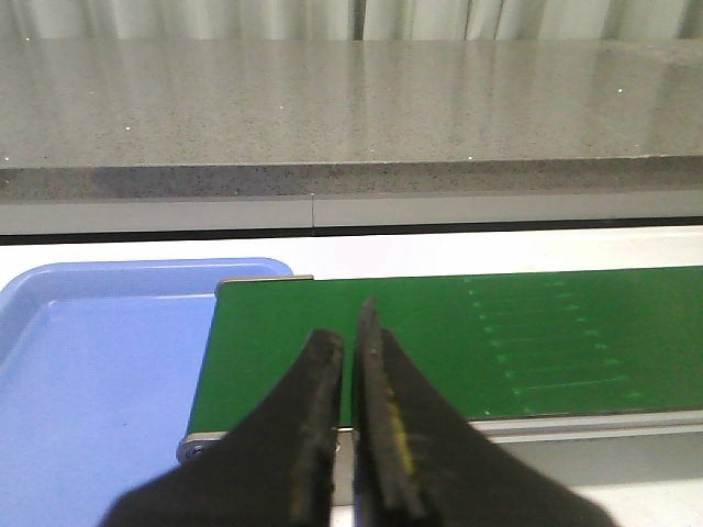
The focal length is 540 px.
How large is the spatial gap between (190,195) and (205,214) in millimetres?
31

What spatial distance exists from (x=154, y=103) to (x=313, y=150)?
11.26 inches

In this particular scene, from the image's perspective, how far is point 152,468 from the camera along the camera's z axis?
14.52 inches

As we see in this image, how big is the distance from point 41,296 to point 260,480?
536 millimetres

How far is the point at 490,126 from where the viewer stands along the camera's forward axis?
2.221 ft

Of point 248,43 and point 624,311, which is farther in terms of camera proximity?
point 248,43

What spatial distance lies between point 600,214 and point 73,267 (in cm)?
57.8

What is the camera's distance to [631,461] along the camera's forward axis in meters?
0.38

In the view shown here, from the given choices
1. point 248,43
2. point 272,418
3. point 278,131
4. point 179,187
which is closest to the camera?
point 272,418

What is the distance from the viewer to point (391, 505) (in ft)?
0.21

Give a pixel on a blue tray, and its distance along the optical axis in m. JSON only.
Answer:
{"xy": [88, 363], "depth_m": 0.452}

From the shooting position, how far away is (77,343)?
0.47 m

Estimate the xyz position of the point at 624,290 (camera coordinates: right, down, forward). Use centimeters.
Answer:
(21.6, 4.1, 43.0)

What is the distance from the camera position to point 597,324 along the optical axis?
1.299 feet

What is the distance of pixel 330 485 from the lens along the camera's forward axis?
0.08m

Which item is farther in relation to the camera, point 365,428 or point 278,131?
point 278,131

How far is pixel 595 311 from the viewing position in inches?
16.11

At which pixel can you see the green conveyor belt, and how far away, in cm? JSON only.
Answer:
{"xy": [494, 329], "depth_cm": 39.3}

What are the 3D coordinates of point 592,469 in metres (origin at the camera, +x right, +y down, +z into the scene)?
(0.166, 0.159, 0.375)
